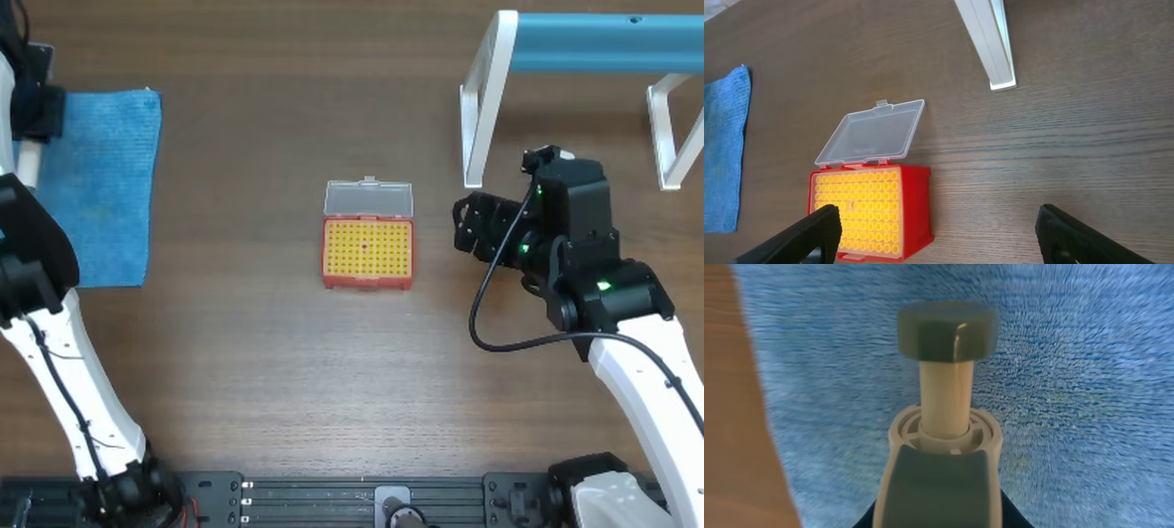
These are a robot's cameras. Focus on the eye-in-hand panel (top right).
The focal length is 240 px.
Right now, the red tip box at (862, 219) is 16 cm from the gripper tips.
